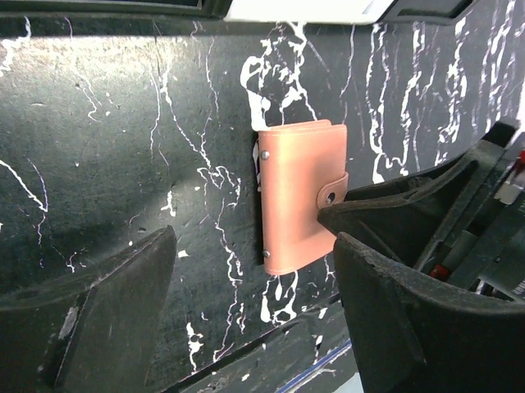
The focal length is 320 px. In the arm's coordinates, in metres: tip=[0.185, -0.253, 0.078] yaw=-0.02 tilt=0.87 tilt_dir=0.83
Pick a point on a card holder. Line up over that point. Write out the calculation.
Card holder: pixel (303, 155)
Spot straight below the gripper: (188, 207)
Error right in the picture ≈ 0.075 m
Error up in the picture ≈ 0.030 m
Picture right, in the arm's axes = (cos(yaw), sin(yaw)) = (cos(-0.02), sin(-0.02)) = (1.000, -0.020)
Picture up, in the arm's axes = (-sin(yaw), cos(yaw)) = (0.020, 1.000)
Move = error right × picture right + error up × picture up = 0.075 × (1.000, -0.020) + 0.030 × (0.020, 1.000) = (0.076, 0.028) m
Target = tip + move = (0.185, -0.253) + (0.076, 0.028) = (0.261, -0.225) m
Distance to move = √(0.076² + 0.028²) = 0.081 m
Lined up already (within 0.02 m)? 0.081 ≥ 0.02, so no
